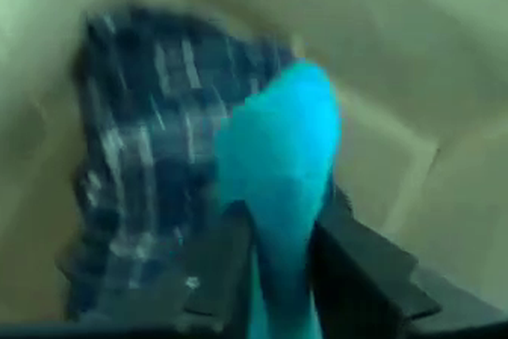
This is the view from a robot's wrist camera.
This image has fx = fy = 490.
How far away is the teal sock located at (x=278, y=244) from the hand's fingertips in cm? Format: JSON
{"value_cm": 1.1}

